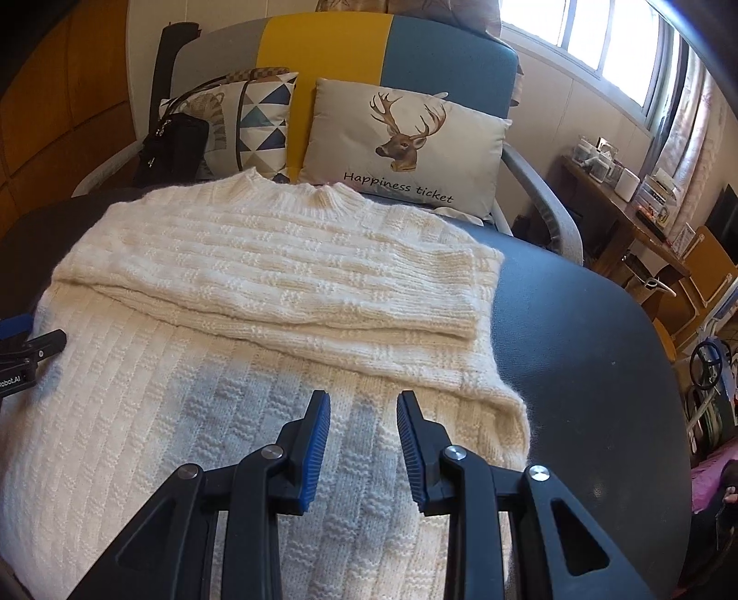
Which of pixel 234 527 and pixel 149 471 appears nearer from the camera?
pixel 234 527

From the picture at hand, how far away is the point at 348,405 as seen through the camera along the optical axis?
153mm

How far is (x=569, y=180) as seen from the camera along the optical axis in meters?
0.88

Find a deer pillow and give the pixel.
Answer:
(406, 139)

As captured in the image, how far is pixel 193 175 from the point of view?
1.953ft

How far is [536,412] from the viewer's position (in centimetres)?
16.9

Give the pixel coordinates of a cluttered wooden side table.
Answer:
[624, 214]

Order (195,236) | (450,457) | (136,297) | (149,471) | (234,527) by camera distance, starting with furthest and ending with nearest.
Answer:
(195,236) → (136,297) → (149,471) → (450,457) → (234,527)

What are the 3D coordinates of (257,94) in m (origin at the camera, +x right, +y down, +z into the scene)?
(-0.279, -0.563, 0.511)

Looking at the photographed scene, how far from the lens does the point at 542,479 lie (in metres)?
0.06

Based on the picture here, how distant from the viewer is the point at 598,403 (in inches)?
6.92

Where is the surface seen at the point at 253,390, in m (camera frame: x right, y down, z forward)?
(-0.065, 0.044, 0.150)

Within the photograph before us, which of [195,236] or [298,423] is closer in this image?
[298,423]

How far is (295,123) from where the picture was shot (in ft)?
2.07

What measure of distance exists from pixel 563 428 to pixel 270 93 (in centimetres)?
83.7

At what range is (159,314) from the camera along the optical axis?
6.36 inches

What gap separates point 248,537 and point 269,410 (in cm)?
10.4

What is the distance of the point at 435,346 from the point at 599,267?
947 millimetres

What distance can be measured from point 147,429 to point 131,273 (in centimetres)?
12.3

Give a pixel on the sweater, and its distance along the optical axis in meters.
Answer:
[185, 369], 0.149 meters
